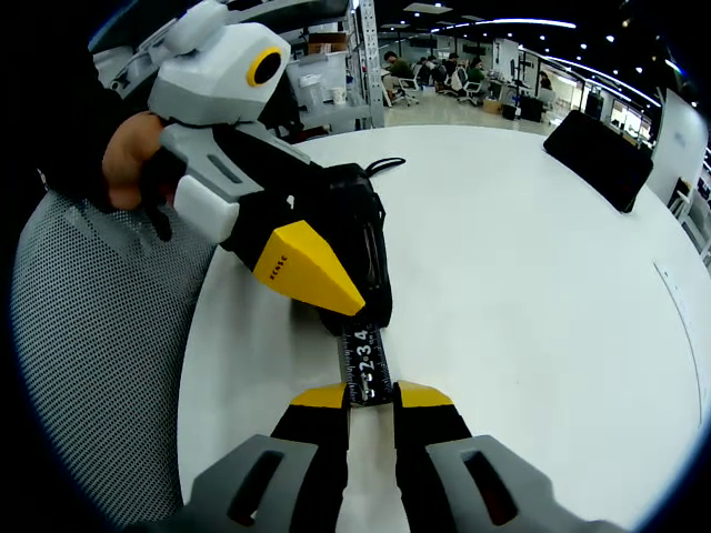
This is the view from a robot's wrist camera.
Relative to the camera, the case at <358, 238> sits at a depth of 0.114 metres.
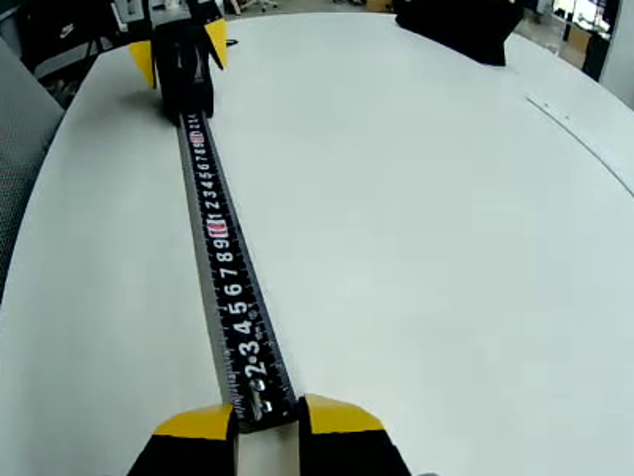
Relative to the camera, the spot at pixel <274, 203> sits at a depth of 0.204 metres.
